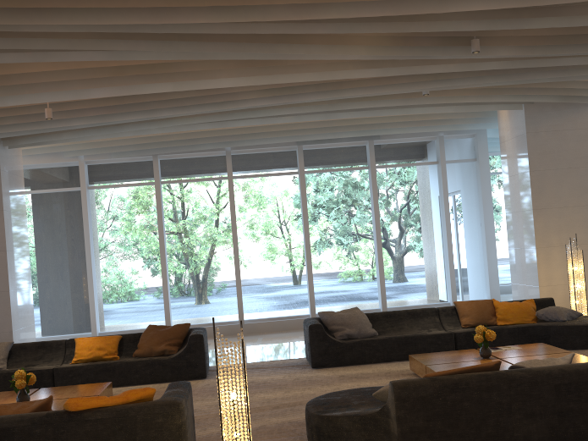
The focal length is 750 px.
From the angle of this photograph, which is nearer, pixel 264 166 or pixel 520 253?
pixel 520 253

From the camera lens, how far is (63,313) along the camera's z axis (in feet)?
46.5

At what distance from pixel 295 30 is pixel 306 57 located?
990mm

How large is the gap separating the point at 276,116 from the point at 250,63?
9.75 ft

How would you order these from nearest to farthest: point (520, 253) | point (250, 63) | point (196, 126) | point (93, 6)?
point (93, 6), point (250, 63), point (196, 126), point (520, 253)

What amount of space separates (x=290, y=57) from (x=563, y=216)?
6501 mm

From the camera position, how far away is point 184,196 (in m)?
14.4

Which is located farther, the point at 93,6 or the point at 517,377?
the point at 93,6

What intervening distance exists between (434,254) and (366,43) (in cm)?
770

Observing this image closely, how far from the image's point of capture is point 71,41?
6712 mm

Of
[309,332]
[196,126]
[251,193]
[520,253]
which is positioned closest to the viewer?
[309,332]

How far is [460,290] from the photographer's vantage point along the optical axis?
1473cm

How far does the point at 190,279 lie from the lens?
14.4m

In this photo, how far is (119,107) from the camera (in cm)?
1020

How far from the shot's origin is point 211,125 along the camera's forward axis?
11.6 metres

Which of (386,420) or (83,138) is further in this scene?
(83,138)

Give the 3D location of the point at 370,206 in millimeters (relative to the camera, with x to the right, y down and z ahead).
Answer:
(1488, -280, 14672)

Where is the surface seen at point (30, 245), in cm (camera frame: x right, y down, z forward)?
(-498, 48, 1418)

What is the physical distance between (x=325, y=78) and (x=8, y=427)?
17.6 ft

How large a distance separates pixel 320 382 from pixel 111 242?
699 centimetres

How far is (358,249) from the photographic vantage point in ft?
48.0

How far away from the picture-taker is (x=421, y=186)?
48.4 ft

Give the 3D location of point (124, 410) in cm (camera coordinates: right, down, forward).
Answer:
(-116, 131, 512)
